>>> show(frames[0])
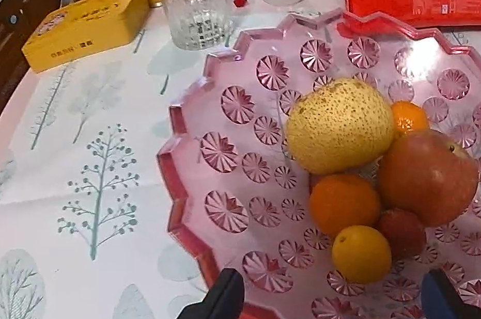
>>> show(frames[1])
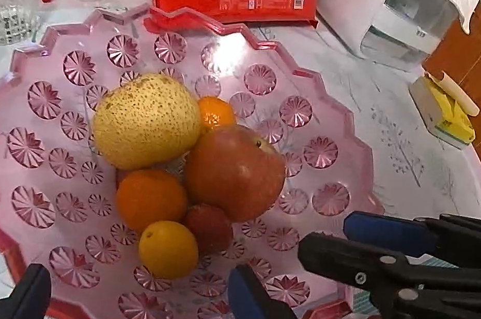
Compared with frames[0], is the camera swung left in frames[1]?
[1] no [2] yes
[1]
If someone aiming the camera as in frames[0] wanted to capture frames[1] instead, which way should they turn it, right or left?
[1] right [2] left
[1]
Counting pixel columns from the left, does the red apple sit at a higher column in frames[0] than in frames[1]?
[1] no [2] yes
[2]
